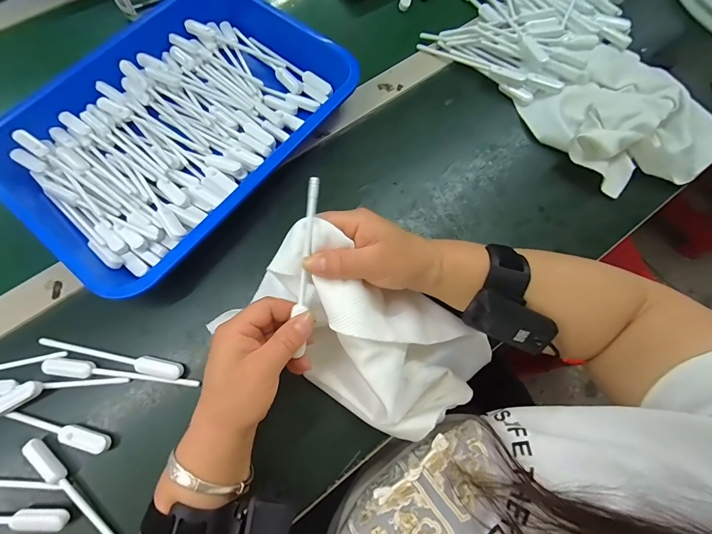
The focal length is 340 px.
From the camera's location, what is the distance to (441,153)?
1.334 ft

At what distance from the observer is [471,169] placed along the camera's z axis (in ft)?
1.322

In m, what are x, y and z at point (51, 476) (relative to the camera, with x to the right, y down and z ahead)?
(-0.258, 0.177, 0.279)

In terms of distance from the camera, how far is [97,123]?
0.364 meters

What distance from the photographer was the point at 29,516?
272 mm

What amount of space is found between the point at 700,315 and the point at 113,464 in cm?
51.0

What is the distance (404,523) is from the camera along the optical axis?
25.9 centimetres

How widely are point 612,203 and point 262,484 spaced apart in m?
0.467

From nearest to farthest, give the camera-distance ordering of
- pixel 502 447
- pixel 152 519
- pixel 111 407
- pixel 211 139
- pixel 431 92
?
pixel 152 519
pixel 502 447
pixel 111 407
pixel 211 139
pixel 431 92

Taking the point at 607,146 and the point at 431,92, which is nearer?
the point at 607,146

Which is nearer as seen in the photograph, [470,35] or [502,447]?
[502,447]

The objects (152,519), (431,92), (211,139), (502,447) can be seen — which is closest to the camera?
(152,519)

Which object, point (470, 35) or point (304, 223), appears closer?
point (304, 223)

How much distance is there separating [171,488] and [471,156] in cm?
42.7

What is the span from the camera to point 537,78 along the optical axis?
41.8 cm

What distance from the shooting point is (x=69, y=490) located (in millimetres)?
281

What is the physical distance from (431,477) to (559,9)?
0.575 metres

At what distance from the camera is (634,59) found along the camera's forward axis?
0.444 m

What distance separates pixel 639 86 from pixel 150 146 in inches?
23.24

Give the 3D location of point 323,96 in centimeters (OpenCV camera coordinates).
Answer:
(-4.0, -20.9, 40.3)

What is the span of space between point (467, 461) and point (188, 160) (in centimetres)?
38.9

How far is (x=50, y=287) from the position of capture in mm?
330

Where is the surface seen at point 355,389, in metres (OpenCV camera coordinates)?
(-0.001, 0.107, 0.301)
